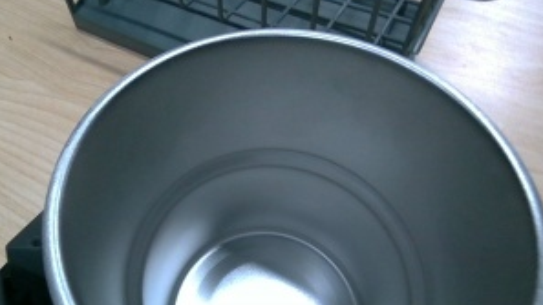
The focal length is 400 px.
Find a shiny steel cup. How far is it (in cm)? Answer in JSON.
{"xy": [297, 225], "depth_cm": 10.8}
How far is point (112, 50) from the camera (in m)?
0.282
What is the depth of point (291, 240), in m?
0.112
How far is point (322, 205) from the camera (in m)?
0.099
